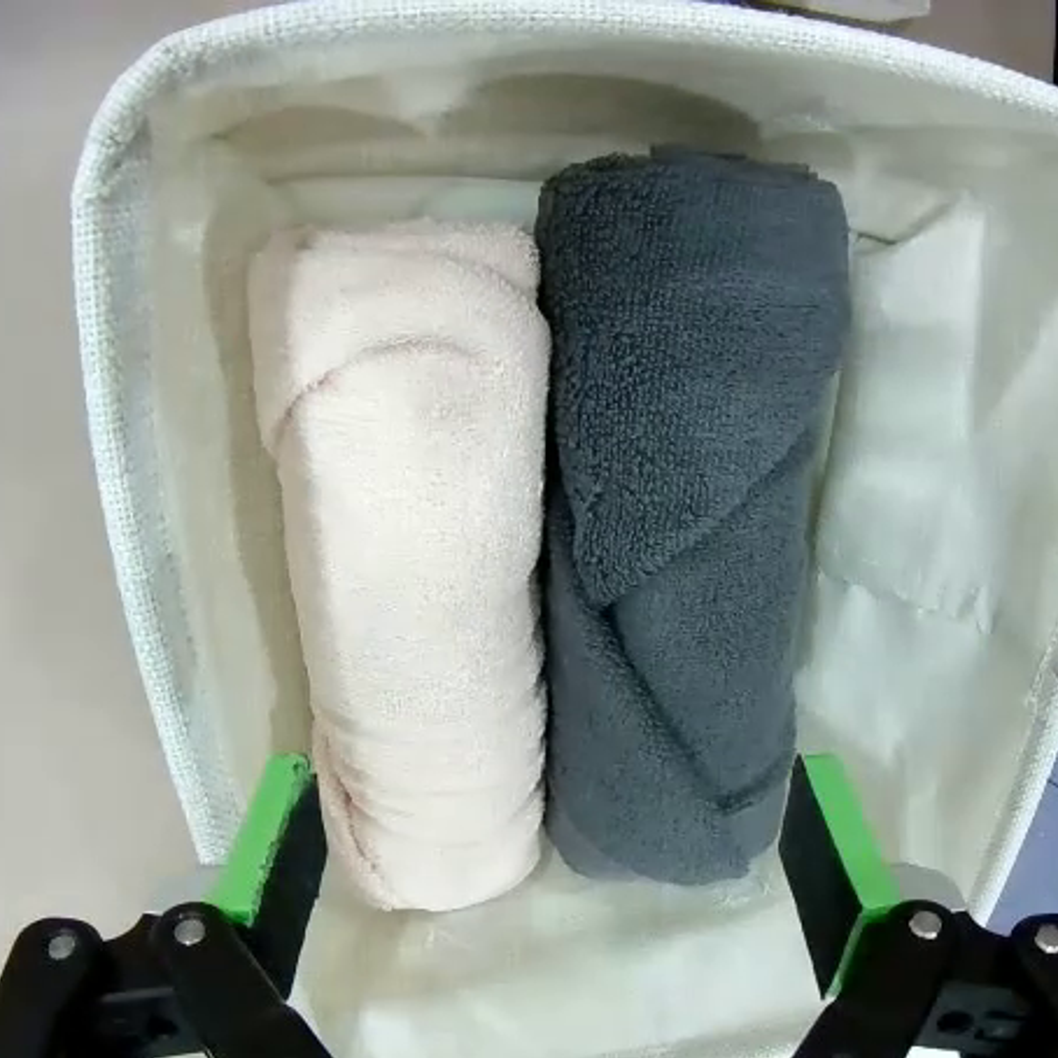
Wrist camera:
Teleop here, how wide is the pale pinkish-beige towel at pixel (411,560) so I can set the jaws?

around 60 millimetres

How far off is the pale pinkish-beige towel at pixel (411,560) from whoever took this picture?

around 190 millimetres

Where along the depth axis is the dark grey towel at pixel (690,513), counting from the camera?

around 201 millimetres

